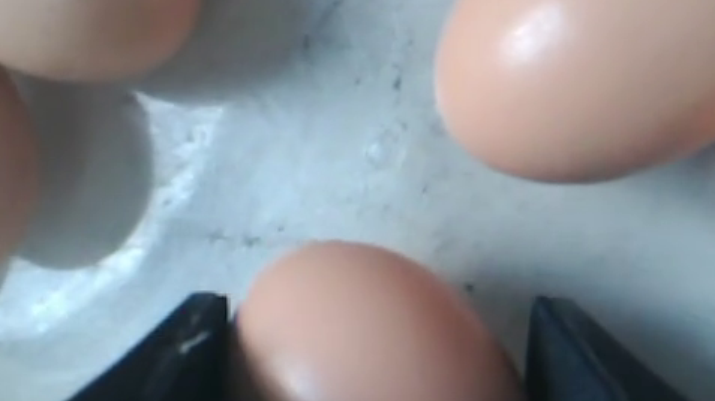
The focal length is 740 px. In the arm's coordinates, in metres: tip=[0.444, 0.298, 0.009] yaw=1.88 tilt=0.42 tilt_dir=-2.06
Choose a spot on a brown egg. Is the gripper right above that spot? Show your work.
Brown egg: at (634, 21)
Going straight down, the gripper lands at: (383, 347)
Gap right in the image ≈ 0.036 m
Gap up in the image ≈ 0.050 m
Image right, in the arm's axes = (cos(yaw), sin(yaw)) = (cos(1.88), sin(1.88)) = (-0.304, 0.953)
Image up, in the arm's axes = (-sin(yaw), cos(yaw)) = (-0.953, -0.304)
Move = gap right * image right + gap up * image up = 0.036 * (-0.304, 0.953) + 0.050 * (-0.953, -0.304) = (-0.059, 0.019) m
Goal = tip + move = (0.444, 0.298) + (-0.059, 0.019) = (0.385, 0.317) m
Distance to move = sqrt((-0.059)^2 + 0.019^2) = 0.062 m
Lined up (within 0.02 m)? 0.062 >= 0.02, so no
